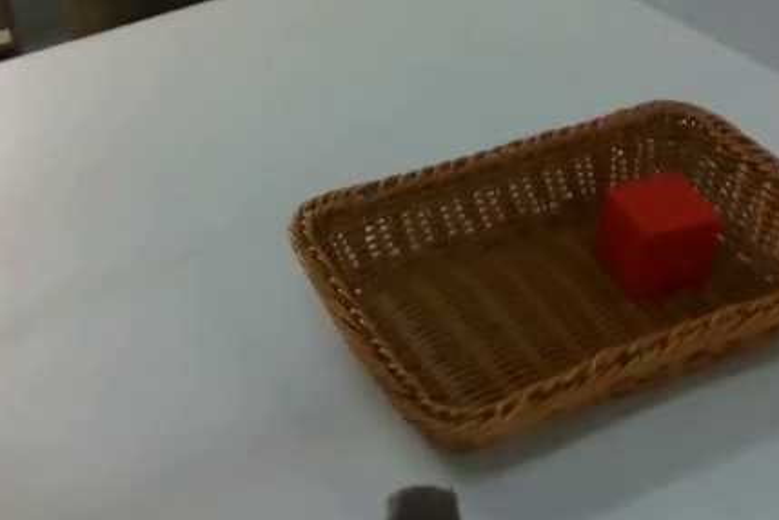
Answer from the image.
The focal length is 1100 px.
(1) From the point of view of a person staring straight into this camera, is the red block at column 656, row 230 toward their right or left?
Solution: left
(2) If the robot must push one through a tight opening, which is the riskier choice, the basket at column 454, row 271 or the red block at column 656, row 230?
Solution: the basket
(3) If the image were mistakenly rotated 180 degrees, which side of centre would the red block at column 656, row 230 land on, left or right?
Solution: left
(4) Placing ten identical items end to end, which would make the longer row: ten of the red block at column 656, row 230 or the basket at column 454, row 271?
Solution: the basket
